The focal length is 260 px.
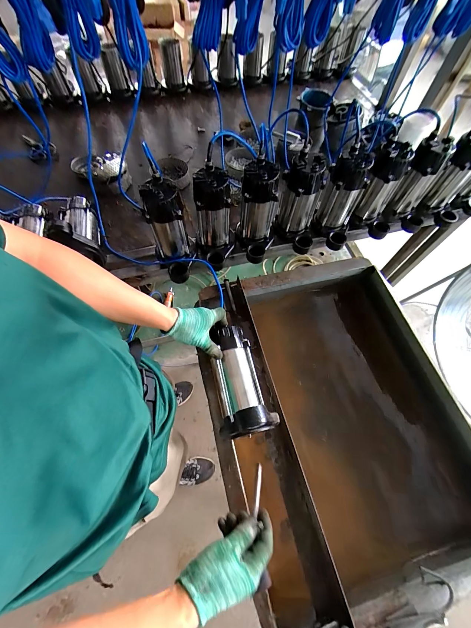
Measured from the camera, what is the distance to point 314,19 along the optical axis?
0.748 meters

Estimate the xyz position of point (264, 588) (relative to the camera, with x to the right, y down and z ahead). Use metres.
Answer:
(0.052, 0.486, 0.457)

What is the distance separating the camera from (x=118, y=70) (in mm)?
1096

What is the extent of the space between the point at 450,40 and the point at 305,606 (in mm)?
1689

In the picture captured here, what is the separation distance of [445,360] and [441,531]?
0.790 meters

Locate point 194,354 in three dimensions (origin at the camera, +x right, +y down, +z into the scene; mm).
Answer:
(-232, 230, 1446)

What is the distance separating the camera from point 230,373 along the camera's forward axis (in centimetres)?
55.2

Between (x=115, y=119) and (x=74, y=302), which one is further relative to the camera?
(x=115, y=119)

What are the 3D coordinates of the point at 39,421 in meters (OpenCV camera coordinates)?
(-0.161, 0.088, 0.211)

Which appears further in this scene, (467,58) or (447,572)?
(467,58)

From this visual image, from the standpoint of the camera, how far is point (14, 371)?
0.649 feet

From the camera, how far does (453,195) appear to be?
2.812ft

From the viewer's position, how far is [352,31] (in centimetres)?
133.5

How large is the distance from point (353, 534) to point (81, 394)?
2.216 ft

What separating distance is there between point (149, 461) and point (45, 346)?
0.223 m

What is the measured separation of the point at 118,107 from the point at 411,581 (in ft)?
5.776

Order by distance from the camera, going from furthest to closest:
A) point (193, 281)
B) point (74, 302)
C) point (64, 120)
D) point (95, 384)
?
point (193, 281) → point (64, 120) → point (74, 302) → point (95, 384)

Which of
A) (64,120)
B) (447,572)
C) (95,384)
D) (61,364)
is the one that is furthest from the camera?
(64,120)

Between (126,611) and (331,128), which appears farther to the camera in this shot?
(331,128)

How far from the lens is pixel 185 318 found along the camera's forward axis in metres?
0.519

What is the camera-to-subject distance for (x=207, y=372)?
63.7 centimetres

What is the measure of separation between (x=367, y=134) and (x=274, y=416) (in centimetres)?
121.7

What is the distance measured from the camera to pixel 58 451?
0.225m
